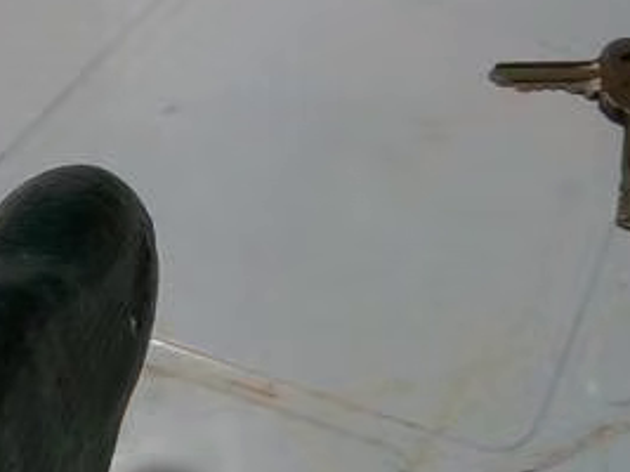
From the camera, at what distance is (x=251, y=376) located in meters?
0.162

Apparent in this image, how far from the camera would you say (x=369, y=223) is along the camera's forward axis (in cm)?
18.2

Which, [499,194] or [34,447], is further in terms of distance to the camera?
[499,194]

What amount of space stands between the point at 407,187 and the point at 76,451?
11.5 cm

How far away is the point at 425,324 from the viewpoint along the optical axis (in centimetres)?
17.2

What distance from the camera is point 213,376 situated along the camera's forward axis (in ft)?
0.530

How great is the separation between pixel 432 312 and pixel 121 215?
0.292ft

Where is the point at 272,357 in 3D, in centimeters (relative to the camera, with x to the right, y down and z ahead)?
(-0.7, 2.1, 16.5)

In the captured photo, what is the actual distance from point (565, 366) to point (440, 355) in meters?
0.023

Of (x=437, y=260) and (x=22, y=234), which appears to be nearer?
(x=22, y=234)

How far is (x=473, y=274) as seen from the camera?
178 mm

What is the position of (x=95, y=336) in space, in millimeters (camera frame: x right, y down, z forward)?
(-19, 9, 86)

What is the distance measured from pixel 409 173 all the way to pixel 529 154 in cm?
2.7

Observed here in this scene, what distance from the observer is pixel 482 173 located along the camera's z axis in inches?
7.56

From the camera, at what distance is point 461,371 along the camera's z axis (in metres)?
0.167

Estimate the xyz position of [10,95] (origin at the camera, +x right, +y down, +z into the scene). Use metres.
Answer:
(-0.059, -0.027, 0.190)

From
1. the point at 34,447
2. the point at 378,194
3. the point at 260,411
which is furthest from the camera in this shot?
the point at 378,194

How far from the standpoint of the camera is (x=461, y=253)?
0.181 m

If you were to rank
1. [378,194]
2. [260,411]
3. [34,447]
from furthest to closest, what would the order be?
[378,194]
[260,411]
[34,447]

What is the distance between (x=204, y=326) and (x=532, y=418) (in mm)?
58

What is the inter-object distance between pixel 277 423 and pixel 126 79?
0.079 m

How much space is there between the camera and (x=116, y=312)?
92mm

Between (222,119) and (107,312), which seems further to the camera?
(222,119)
